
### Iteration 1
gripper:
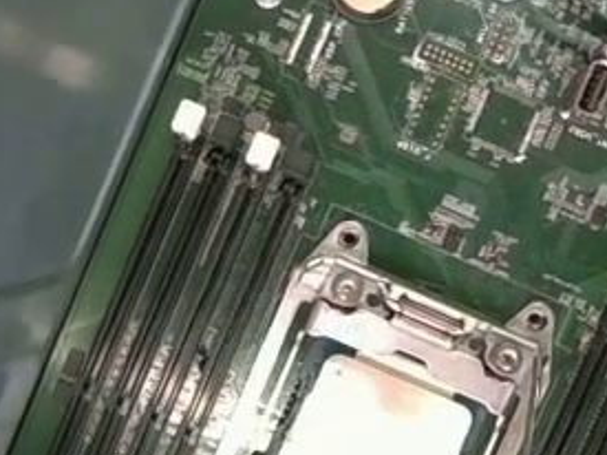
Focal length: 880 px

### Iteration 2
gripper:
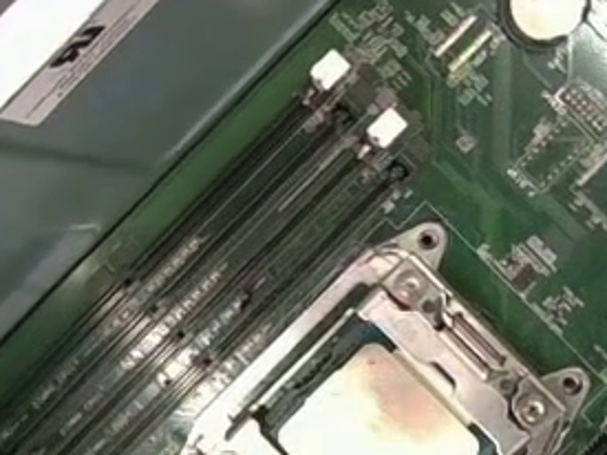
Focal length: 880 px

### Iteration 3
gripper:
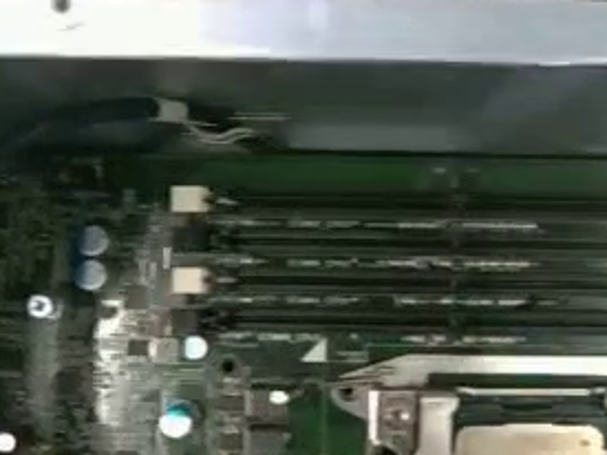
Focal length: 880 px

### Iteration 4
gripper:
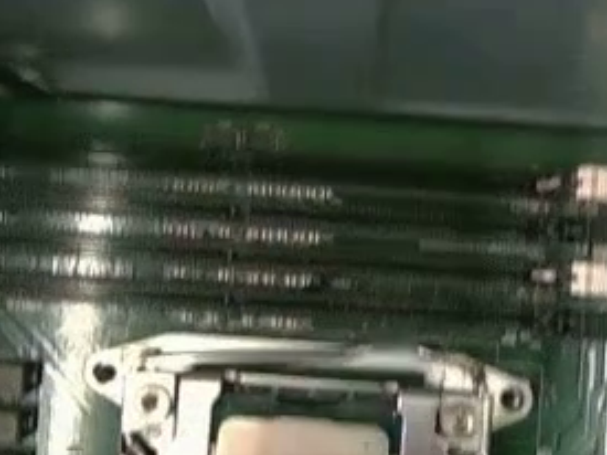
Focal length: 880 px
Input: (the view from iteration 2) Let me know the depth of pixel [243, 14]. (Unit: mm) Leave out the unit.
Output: 184
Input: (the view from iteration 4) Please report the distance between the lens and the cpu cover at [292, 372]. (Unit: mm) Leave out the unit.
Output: 200
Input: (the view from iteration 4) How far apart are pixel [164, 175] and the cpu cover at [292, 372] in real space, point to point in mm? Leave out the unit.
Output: 54
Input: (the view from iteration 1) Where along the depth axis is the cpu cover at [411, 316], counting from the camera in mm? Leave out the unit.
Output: 233
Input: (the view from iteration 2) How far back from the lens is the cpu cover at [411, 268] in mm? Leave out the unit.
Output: 234
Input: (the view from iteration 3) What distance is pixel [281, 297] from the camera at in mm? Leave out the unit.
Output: 232
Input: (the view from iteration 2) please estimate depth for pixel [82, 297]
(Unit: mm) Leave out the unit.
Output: 243
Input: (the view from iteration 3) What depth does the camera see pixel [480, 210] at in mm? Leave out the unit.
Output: 232
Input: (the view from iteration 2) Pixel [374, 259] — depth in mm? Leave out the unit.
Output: 237
